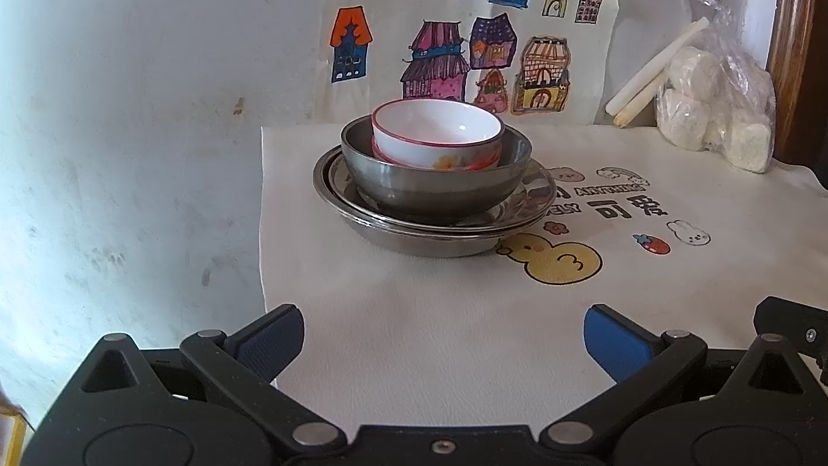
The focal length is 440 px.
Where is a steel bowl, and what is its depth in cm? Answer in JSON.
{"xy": [421, 195], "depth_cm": 25.0}
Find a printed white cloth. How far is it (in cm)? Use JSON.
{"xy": [408, 340], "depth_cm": 20.1}
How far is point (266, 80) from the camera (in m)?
0.410
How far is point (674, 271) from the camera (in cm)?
27.6
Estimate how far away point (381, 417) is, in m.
0.159
